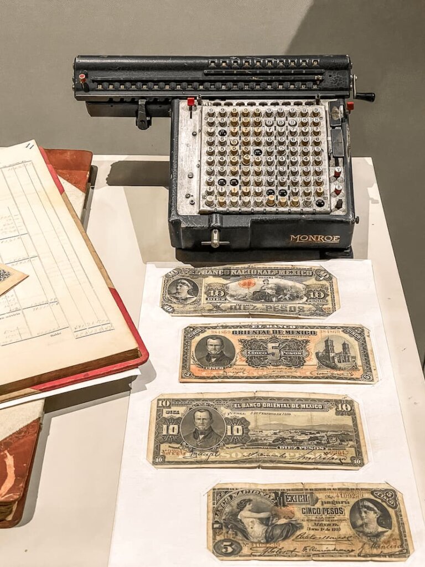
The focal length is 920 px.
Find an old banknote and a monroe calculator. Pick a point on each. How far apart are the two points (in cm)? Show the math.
Old banknote: at (257, 431), depth ≈ 80.5 cm
Monroe calculator: at (243, 144), depth ≈ 92.0 cm
Offset across the image ≈ 26.8 cm
Depth offset = 92.0 - 80.5 = 11.5 cm
Distance = sqrt(offset across the image^2 + depth offset^2) = sqrt(26.8^2 + 11.5^2) = 29.2 cm
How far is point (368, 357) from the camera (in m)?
0.852
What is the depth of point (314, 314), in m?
0.885
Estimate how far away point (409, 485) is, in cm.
77.4
